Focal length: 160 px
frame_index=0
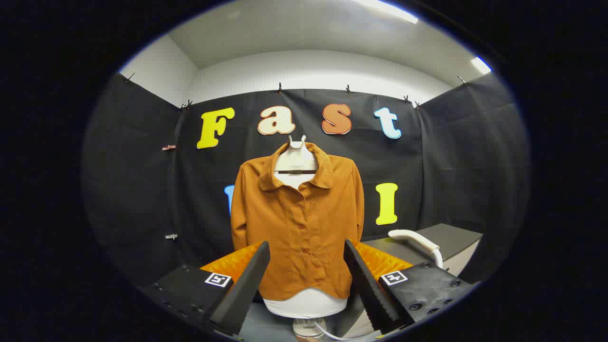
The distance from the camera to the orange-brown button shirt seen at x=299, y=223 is 44 cm.
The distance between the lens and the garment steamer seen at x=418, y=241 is 40 cm.
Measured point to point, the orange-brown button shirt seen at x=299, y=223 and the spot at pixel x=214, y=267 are 38 cm apart.
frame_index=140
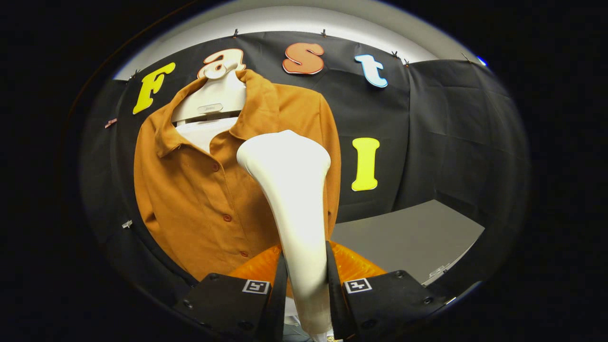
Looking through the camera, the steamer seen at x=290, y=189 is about 11 cm away.
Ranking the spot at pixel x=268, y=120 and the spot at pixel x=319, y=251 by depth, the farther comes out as the spot at pixel x=268, y=120.
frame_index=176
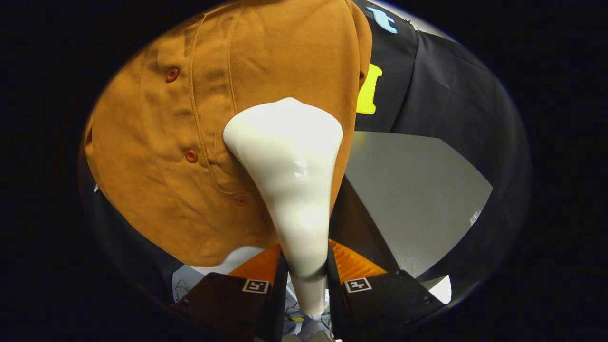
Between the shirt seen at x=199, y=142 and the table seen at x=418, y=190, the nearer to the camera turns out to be the shirt.
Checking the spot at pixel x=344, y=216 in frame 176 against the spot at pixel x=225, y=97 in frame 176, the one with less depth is the spot at pixel x=225, y=97 in frame 176.
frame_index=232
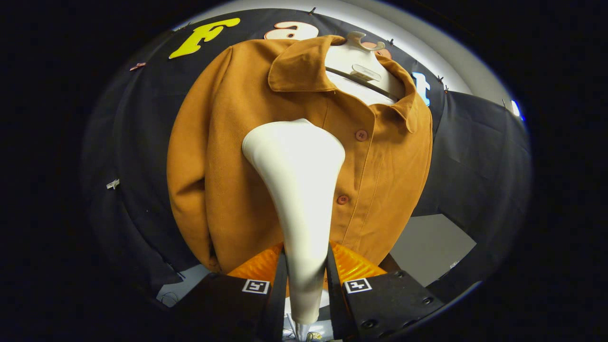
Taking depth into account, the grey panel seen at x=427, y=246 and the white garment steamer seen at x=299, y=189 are 45 cm apart.
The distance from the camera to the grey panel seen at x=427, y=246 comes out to 30 cm.
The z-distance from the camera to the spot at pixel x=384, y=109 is 17 cm.
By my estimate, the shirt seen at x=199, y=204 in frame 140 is 21 cm from the camera.
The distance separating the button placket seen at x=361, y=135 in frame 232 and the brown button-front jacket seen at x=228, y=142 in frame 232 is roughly 15 cm.
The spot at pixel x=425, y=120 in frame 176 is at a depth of 68 cm.
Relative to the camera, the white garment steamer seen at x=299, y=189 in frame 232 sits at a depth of 11 cm.
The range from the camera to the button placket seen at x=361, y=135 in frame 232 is 17 cm.
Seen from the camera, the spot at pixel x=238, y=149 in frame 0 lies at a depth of 84 cm.
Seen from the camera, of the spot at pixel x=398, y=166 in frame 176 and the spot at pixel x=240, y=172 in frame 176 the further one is the spot at pixel x=398, y=166 in frame 176.
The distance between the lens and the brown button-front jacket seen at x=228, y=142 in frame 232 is 14 cm.
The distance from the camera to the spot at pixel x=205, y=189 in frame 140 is 21 cm.
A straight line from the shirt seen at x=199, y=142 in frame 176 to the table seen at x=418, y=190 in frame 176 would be 27 cm long.
